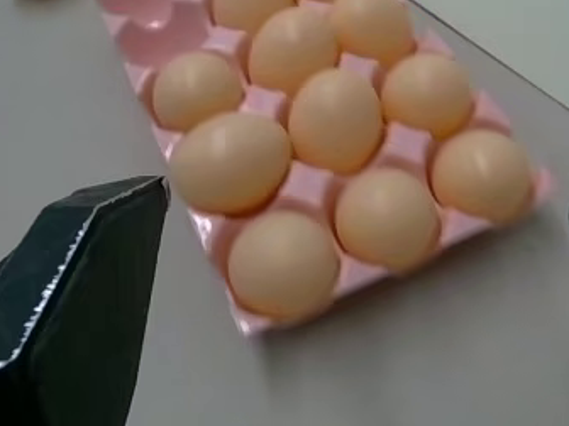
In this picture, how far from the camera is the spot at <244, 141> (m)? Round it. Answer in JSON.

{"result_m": 0.26}

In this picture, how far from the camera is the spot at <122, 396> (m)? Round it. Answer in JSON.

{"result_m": 0.08}

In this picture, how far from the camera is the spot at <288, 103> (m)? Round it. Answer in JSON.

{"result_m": 0.29}

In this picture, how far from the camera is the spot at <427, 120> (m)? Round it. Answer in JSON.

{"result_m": 0.27}

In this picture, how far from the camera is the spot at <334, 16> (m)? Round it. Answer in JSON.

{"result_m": 0.31}

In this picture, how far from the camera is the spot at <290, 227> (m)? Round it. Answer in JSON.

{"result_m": 0.24}

